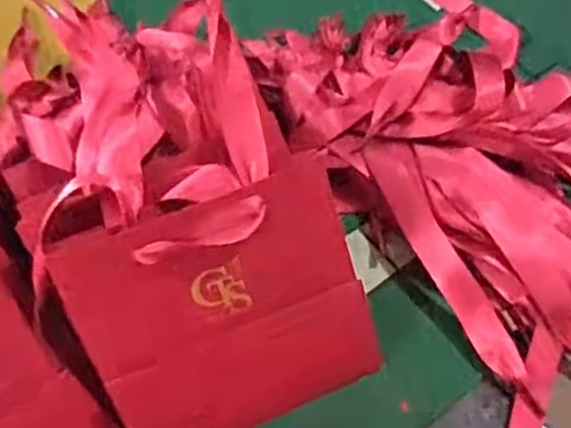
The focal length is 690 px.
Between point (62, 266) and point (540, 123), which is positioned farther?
point (540, 123)

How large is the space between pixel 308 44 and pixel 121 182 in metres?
0.213

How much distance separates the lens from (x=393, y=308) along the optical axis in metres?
0.427

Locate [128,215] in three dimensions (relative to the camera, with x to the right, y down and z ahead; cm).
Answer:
(-7.2, 0.1, 32.7)

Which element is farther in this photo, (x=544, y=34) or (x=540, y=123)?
(x=544, y=34)

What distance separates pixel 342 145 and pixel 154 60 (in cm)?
13.0

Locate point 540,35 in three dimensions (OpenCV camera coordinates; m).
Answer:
(0.231, -0.161, 0.619)

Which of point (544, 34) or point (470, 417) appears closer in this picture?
point (470, 417)

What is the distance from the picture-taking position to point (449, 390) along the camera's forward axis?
1.332 ft

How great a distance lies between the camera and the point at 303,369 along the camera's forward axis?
0.379 metres

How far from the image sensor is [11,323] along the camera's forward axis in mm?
346

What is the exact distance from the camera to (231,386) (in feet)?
1.235

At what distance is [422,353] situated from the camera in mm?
416

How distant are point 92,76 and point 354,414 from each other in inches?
9.77

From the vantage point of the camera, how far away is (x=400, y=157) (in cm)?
43.7

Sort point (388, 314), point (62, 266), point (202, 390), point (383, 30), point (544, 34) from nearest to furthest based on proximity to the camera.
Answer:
1. point (62, 266)
2. point (202, 390)
3. point (388, 314)
4. point (383, 30)
5. point (544, 34)

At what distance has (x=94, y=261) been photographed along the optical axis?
0.334 metres

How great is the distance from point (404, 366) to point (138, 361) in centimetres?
16.1

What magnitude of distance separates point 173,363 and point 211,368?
20mm

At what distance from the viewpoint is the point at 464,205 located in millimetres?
410

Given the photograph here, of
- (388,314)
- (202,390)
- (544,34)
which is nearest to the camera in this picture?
(202,390)

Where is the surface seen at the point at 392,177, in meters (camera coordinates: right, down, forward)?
(0.067, -0.023, 0.432)

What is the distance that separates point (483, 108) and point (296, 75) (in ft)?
0.423
